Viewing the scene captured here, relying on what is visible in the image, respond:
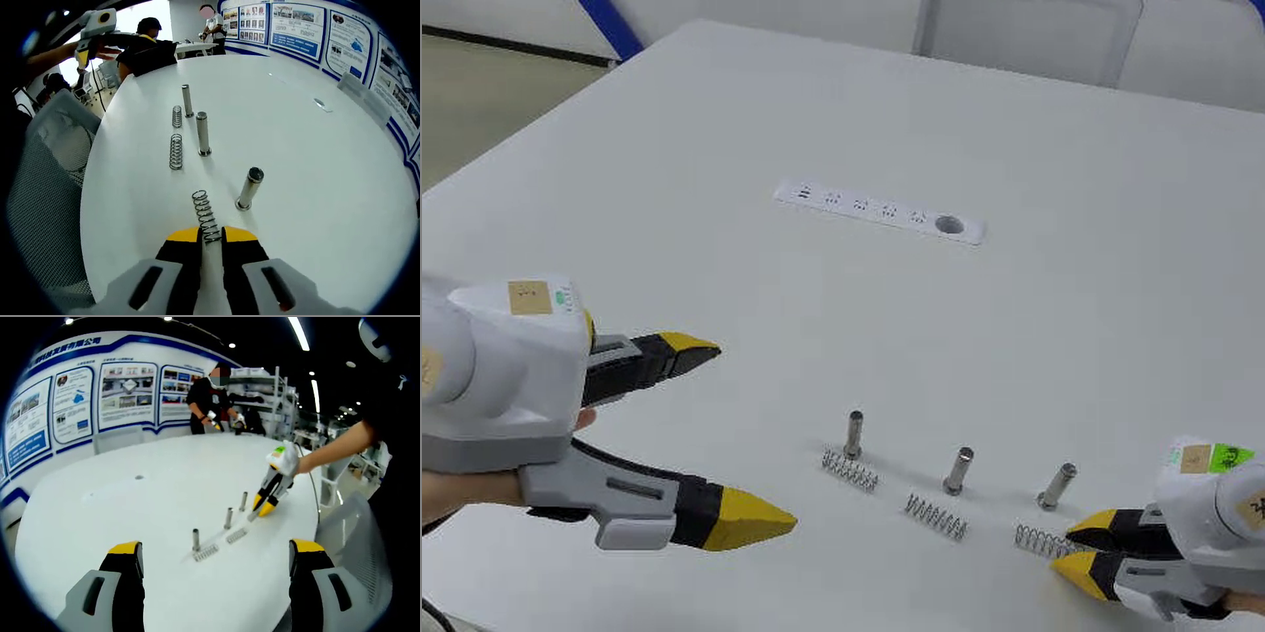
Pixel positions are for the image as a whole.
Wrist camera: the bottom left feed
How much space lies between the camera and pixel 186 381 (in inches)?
82.80

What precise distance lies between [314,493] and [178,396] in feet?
8.231

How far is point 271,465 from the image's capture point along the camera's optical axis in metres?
0.318

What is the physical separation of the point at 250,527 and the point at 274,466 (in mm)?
158

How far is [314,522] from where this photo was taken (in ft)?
1.081

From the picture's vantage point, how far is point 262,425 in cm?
238.3

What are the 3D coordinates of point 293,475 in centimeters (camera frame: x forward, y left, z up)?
(31.3, -20.3, 0.5)

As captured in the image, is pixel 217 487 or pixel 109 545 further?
pixel 217 487

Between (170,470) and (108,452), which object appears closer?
(170,470)

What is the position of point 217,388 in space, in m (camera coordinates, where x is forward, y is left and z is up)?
(1.364, -0.043, 1.019)

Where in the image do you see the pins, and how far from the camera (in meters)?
(229, 517), 0.298 meters

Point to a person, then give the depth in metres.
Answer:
[213,405], 1.405 metres

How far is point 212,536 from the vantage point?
0.953 feet

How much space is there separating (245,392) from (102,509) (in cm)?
285.2

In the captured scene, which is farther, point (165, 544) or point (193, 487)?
point (193, 487)

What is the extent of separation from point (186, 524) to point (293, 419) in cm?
375.5

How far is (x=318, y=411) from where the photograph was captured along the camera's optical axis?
331.0 centimetres

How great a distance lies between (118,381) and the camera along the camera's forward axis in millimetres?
1287

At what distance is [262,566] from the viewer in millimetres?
223
